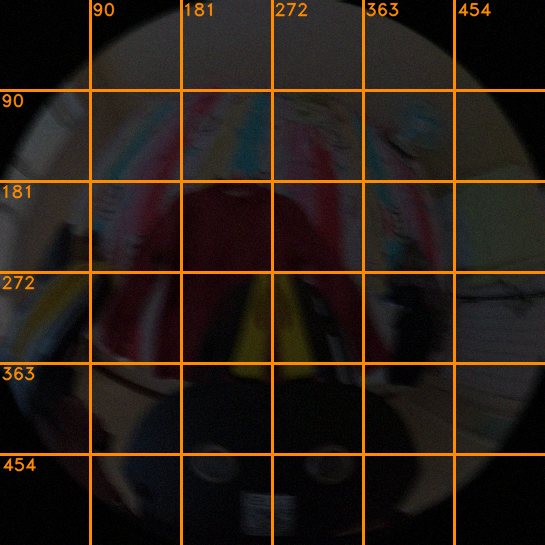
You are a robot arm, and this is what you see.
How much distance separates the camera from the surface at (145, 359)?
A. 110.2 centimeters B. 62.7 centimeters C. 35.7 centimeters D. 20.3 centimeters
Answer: C
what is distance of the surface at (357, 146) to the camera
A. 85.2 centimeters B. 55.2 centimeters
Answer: B
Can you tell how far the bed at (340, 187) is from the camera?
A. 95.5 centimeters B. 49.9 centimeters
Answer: B
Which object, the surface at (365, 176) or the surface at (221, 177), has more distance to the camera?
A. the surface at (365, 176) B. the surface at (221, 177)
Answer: A
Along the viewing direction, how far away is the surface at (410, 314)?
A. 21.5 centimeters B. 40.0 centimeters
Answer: B
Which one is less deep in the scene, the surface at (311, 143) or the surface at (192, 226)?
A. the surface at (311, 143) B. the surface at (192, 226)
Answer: B
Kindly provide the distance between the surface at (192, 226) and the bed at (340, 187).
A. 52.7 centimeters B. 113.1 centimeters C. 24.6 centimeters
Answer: A
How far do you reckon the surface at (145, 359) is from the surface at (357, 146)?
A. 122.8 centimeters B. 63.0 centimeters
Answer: A
